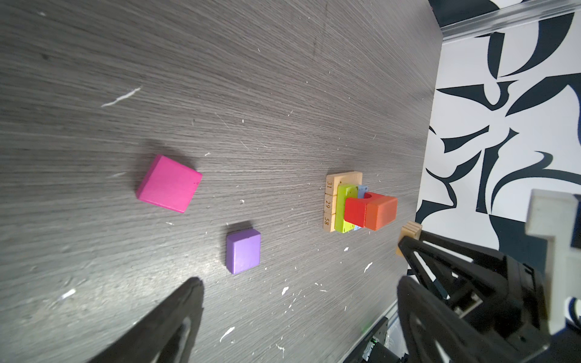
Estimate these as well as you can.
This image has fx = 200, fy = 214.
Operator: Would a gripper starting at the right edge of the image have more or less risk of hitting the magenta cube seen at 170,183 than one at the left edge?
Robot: less
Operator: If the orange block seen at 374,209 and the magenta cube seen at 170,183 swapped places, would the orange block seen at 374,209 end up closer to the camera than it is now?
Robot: yes
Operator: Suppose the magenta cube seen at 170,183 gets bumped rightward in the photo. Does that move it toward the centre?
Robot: yes
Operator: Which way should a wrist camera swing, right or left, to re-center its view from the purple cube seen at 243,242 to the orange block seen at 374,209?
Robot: right
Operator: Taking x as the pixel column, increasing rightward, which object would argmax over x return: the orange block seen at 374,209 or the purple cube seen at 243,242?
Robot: the orange block
